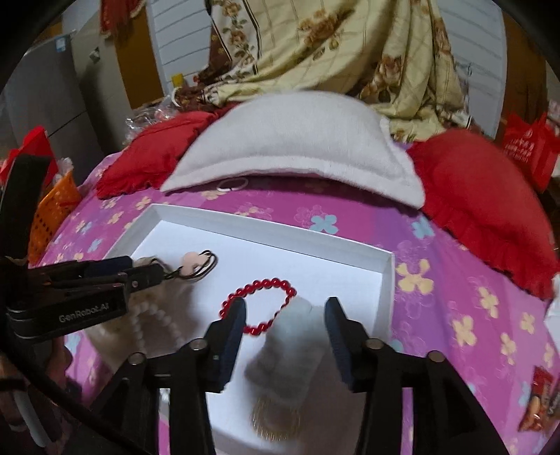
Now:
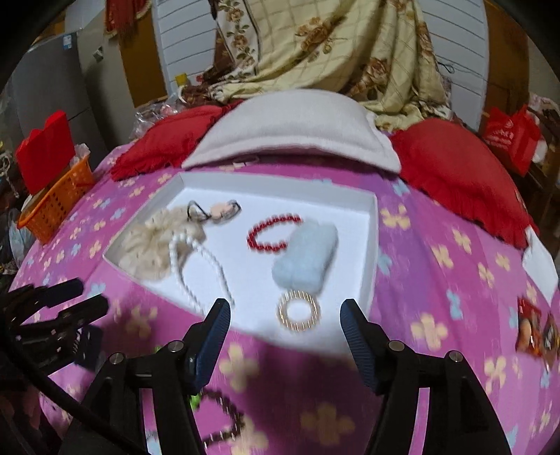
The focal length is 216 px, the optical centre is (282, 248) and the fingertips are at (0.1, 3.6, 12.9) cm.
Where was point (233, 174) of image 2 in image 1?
[210, 211]
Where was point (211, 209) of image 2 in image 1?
[182, 261]
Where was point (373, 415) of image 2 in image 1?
out of view
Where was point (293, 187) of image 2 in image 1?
[284, 233]
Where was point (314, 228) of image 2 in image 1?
[304, 312]
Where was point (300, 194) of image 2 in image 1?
[294, 242]
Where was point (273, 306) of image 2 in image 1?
[246, 412]
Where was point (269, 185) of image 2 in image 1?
[253, 229]
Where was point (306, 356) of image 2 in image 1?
out of view
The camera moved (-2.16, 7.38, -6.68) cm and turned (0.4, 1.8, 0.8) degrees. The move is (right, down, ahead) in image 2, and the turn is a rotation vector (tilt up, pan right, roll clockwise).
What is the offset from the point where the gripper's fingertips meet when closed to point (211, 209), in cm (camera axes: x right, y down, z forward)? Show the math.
In image 1: (182, 261)
Lens distortion: small
With the camera's turn undone = (182, 261) rotated by (-0.4, -1.8, -0.8) degrees = (174, 264)
Disparity in y = 264 - 209 = 55 px
Pixels from centre = 264 - 248 = 16 px
Depth = (focal length * move down - pixels from centre * move ahead) / disparity = (216 * 7.38 - 16 * (-6.68)) / 55 = (1594.08 - (-106.88)) / 55 = 1700.96 / 55 = 30.9 cm
Right of the camera ~ -10.7 cm
Down from the camera ~ -5.9 cm
From the fingertips = (right, down, depth) - fingertips = (-10.7, -5.9, 30.9) - (0.1, 3.6, 12.9) = (-10.8, -9.5, 18.0) cm
Between the fingers? no
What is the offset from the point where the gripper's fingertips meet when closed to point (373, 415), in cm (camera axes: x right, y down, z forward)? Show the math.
In image 1: out of view, so can't triangulate
Depth by eye ~ 12.8 cm
Right of the camera ~ 7.7 cm
Down from the camera ~ 14.0 cm
From the fingertips = (right, down, depth) - fingertips = (7.7, 14.0, 12.8) - (0.1, 3.6, 12.9) = (7.6, 10.4, -0.1) cm
Between the fingers? no
